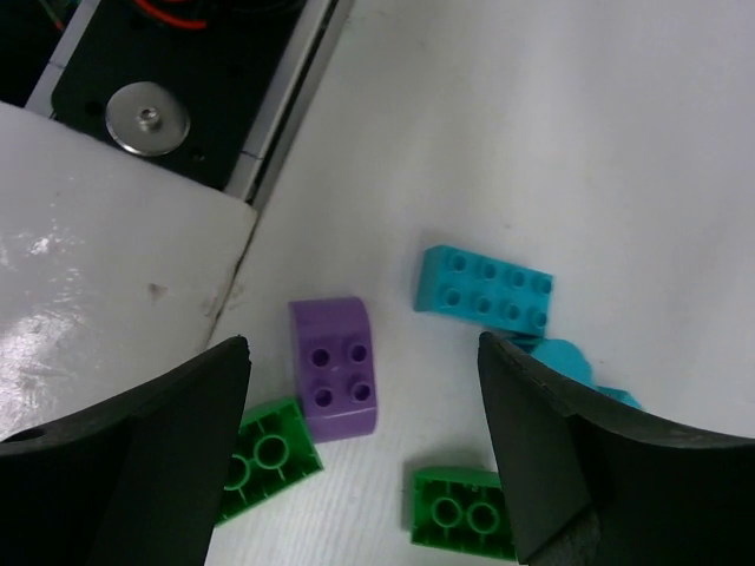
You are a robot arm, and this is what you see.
(1) wondering how long the purple lego is
[mm] A rough figure will do.
Solution: 59
(2) The purple lego width? [mm] A rough figure will do.
Solution: 31
